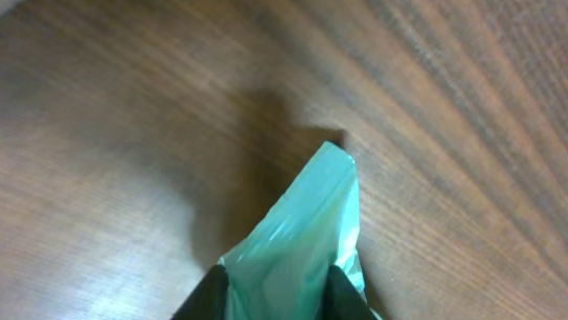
What's the depth to the spot at (202, 247)?
roughly 10.7 cm
In this picture, how far from the camera is the spot at (378, 241)?
roughly 12.1 cm
Distance from camera: which is greater, the spot at (515, 265) or the spot at (289, 94)?
the spot at (515, 265)
Quick check: how far is the spot at (289, 94) from the spot at (515, 265)?
roughly 13.1 cm
what's the real distance the spot at (219, 74) to the spot at (202, 247)
roughly 5.6 cm
Guess how far the spot at (565, 262) is from the lens.
roughly 15.4 cm
